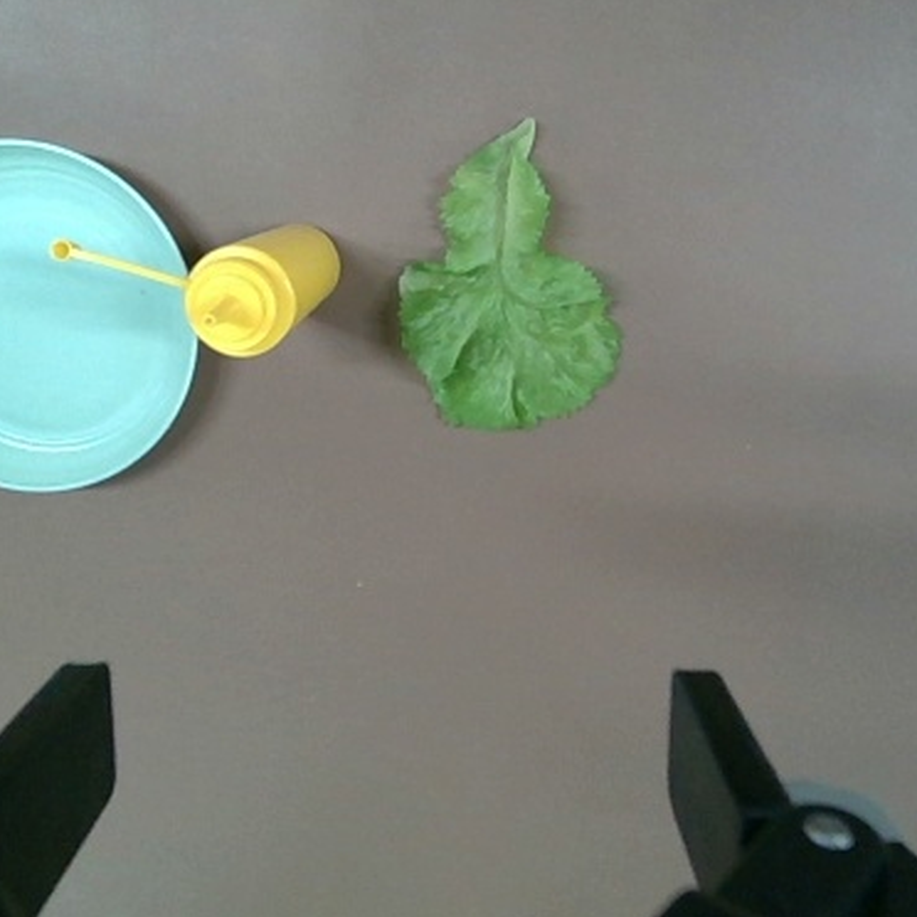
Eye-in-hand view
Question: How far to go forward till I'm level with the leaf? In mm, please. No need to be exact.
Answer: That'd be 374 millimeters.

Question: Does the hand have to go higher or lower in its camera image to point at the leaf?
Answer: The answer is up.

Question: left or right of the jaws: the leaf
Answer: The answer is right.

